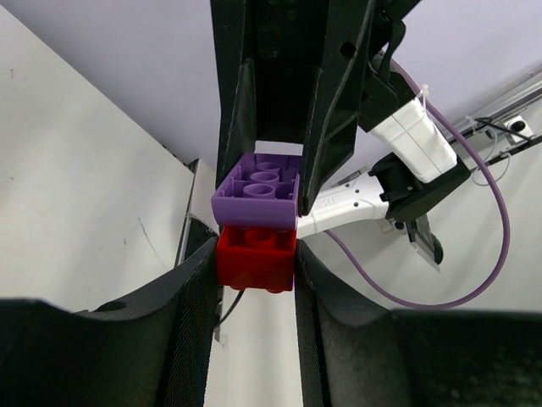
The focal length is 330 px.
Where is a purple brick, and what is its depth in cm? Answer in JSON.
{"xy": [257, 188], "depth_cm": 14.2}
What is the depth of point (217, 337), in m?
0.547
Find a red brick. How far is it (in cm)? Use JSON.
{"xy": [257, 255], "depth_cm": 13.0}
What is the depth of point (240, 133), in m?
0.165
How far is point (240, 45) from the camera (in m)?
0.163
